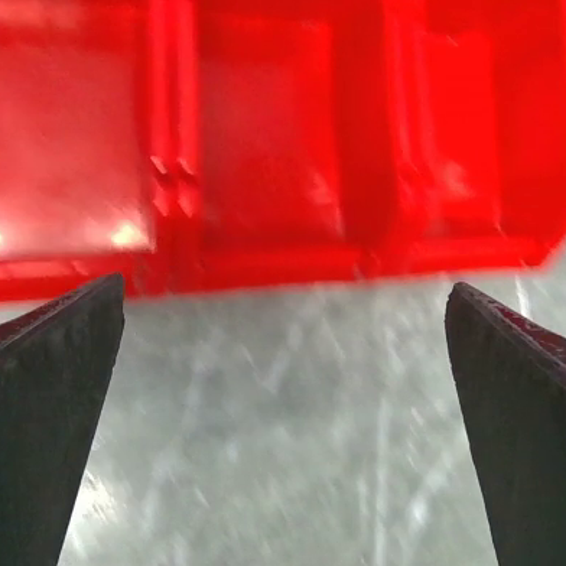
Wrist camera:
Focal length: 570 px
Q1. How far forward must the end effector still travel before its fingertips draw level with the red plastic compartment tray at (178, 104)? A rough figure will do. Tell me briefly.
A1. About 12 centimetres along the axis.

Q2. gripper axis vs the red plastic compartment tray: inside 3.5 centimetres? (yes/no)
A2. No

